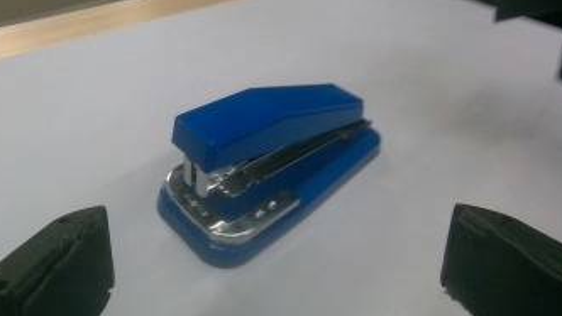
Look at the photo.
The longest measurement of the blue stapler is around 11 cm.
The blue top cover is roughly 3 cm across.
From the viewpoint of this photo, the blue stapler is 16 cm away.
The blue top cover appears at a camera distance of 14 cm.
